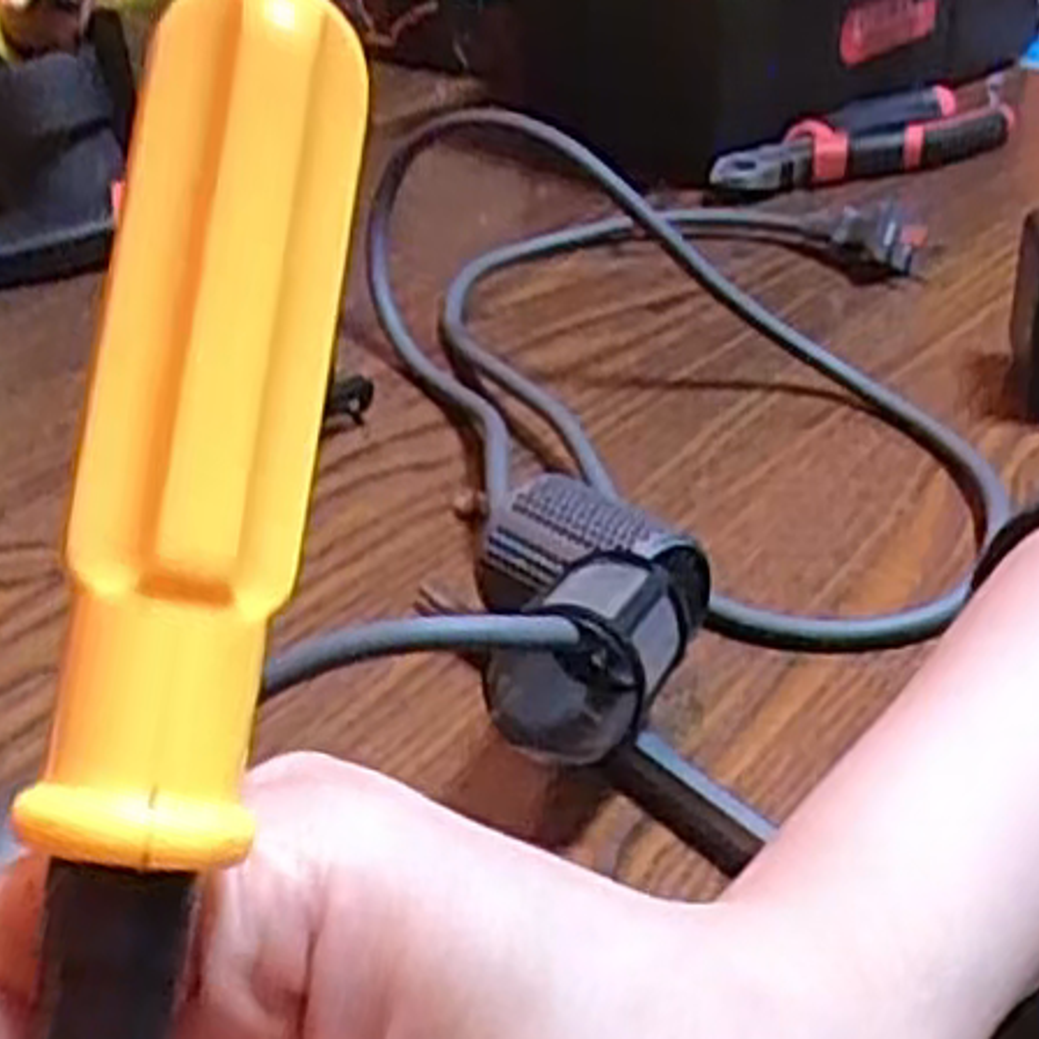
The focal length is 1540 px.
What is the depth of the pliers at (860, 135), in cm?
69.3
